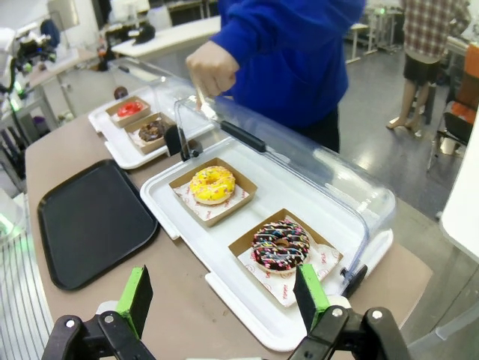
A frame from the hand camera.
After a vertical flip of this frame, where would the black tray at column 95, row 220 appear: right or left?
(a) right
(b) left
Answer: (b)
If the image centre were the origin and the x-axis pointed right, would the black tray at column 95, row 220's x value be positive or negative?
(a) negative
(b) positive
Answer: (a)
